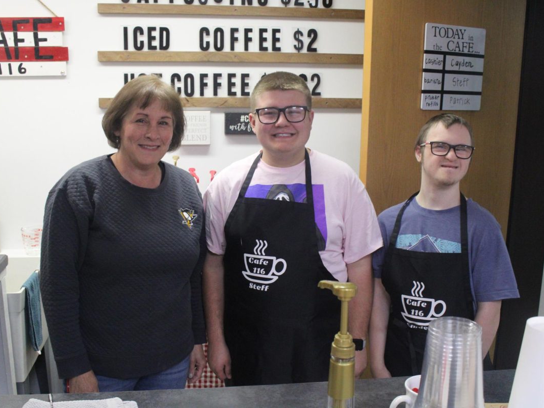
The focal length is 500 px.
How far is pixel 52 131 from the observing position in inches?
107

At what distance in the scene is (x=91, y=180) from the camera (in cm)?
129

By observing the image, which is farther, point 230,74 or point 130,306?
point 230,74

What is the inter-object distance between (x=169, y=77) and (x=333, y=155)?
1040 millimetres

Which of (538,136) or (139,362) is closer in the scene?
(139,362)

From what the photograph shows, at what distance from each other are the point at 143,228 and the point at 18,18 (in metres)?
1.93

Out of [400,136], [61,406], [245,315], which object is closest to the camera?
[61,406]

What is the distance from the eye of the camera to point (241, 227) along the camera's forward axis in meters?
1.50

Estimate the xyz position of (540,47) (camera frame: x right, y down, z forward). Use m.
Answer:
(1.13, -0.66, 2.11)

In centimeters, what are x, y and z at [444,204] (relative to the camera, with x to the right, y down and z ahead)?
(52, 0, 151)

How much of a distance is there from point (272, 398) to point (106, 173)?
0.73m

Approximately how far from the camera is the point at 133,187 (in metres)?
1.33

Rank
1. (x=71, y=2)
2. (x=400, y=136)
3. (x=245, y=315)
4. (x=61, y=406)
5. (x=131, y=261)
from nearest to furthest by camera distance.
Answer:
(x=61, y=406)
(x=131, y=261)
(x=245, y=315)
(x=400, y=136)
(x=71, y=2)

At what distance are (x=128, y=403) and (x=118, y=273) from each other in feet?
1.40

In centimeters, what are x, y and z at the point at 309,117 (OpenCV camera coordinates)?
(11, -26, 151)

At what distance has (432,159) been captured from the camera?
1481 millimetres

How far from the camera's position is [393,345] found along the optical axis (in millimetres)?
1551

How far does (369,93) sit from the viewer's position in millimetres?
1967

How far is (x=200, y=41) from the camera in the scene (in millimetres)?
2727

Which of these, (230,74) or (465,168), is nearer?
(465,168)

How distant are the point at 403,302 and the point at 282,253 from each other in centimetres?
39

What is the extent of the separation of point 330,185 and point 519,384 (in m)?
0.92

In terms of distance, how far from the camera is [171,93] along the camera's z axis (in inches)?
54.3
